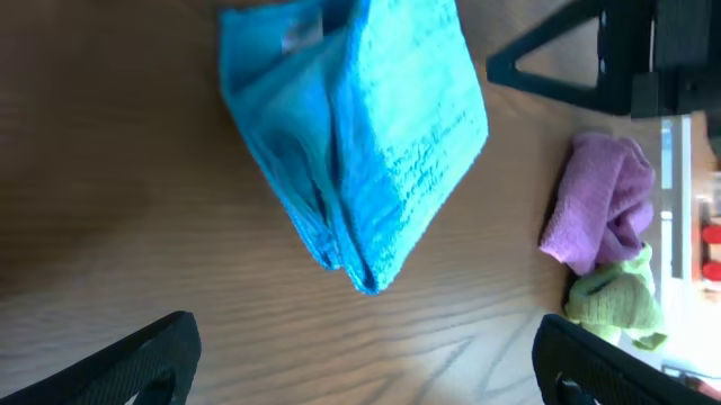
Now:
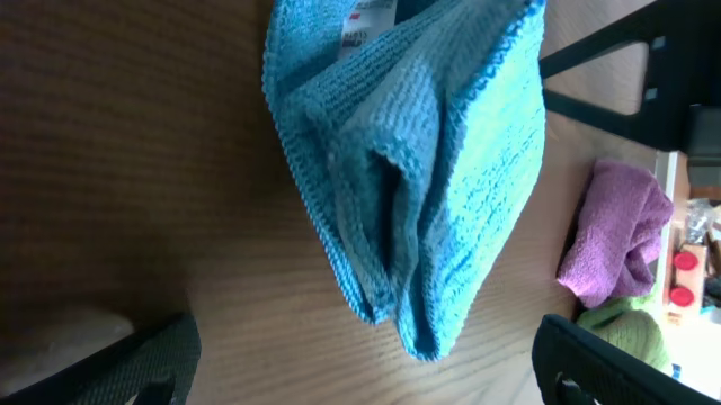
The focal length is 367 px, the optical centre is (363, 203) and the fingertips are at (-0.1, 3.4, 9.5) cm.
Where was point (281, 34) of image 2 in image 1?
[229, 54]
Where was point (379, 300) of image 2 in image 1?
[319, 241]
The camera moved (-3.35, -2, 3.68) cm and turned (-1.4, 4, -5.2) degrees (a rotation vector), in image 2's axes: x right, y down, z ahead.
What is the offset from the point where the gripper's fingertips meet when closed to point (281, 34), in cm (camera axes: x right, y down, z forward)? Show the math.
Same point in image 1: (229, 54)
Lens distortion: small
Corrected for the turn = (229, 54) rotated by (1.4, -4, 5.2) degrees = (213, 26)
Disparity in x = 213 - 281 = -68 px
Pixels from centre = 213 - 363 = -150 px
Depth = (focal length * move right - pixels from centre * move ahead) / disparity = (367 * (-3.35) - (-150) * 3.68) / (-68) = (-1229.45 - (-552)) / (-68) = -677.45 / (-68) = 10.0 cm
Right of the camera = (x - centre x) * depth / focal length = (281 - 363) * 10.0 / 367 = -2.2 cm
Down from the camera = (y - centre y) * depth / focal length = (34 - 203) * 10.0 / 367 = -4.6 cm
From the fingertips = (right, down, depth) - fingertips = (-2.2, -4.6, 10.0) - (-0.1, 3.4, 9.5) = (-2.1, -8.0, 0.5) cm
Between the fingers? no
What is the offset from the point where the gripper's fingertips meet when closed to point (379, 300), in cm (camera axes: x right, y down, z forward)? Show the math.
Same point in image 1: (319, 241)
Lens distortion: small
Corrected for the turn = (319, 241) rotated by (1.4, -4, 5.2) degrees = (290, 227)
Disparity in x = 290 - 379 = -89 px
Pixels from centre = 290 - 363 = -73 px
Depth = (focal length * move right - pixels from centre * move ahead) / disparity = (367 * (-3.35) - (-73) * 3.68) / (-89) = (-1229.45 - (-268.64)) / (-89) = -960.81 / (-89) = 10.8 cm
Right of the camera = (x - centre x) * depth / focal length = (379 - 363) * 10.8 / 367 = 0.5 cm
Down from the camera = (y - centre y) * depth / focal length = (300 - 203) * 10.8 / 367 = 2.9 cm
From the fingertips = (right, down, depth) - fingertips = (0.5, 2.9, 10.8) - (-0.1, 3.4, 9.5) = (0.6, -0.5, 1.3) cm
Between the fingers? maybe
